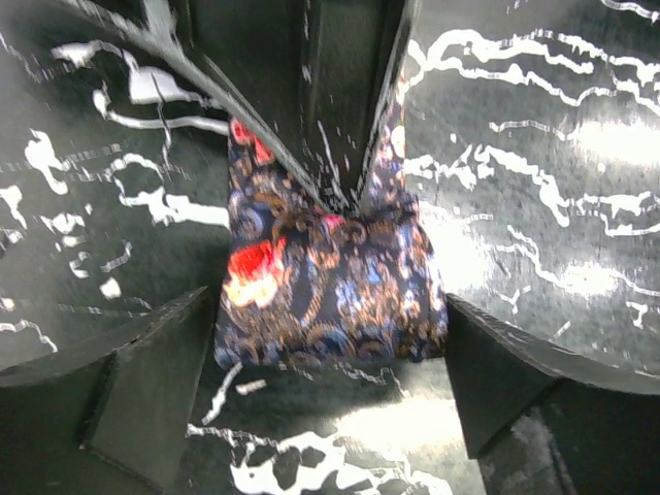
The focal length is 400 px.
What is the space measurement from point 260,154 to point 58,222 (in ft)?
0.265

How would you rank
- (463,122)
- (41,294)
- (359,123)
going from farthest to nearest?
1. (463,122)
2. (41,294)
3. (359,123)

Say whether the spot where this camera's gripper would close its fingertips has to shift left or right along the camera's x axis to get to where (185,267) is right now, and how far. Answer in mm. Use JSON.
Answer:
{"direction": "left", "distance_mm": 55}

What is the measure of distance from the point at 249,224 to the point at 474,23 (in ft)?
0.461

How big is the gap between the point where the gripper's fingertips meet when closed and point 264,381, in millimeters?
41

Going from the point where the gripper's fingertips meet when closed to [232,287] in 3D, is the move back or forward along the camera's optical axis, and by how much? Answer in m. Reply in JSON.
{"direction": "back", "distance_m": 0.031}

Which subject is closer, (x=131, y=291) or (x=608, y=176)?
(x=131, y=291)

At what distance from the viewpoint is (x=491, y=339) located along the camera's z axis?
4.06 inches

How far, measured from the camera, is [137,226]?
0.153 meters

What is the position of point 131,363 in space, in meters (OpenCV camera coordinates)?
(-0.044, 0.025, 0.088)

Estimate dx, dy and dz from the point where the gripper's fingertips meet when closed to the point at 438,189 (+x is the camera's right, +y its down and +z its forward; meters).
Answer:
(0.048, -0.046, 0.024)

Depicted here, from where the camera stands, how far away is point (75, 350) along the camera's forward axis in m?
0.088

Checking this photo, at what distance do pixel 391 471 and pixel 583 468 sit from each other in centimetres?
11.3

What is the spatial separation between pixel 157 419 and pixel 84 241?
8.3 centimetres

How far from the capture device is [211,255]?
157mm

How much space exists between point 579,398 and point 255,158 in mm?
118

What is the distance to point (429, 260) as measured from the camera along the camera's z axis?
0.122 metres

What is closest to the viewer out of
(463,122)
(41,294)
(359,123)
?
(359,123)

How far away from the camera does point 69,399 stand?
6.7cm

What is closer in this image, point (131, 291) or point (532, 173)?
point (131, 291)

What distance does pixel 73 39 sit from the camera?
0.501 ft

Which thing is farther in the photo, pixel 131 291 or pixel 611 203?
pixel 611 203

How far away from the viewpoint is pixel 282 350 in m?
0.117

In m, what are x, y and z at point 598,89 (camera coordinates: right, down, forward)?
(0.126, -0.077, 0.188)

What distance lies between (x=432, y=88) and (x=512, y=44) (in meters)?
0.045

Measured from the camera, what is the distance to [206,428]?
0.154 meters

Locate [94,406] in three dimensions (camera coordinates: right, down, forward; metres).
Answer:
(-0.044, 0.029, 0.074)
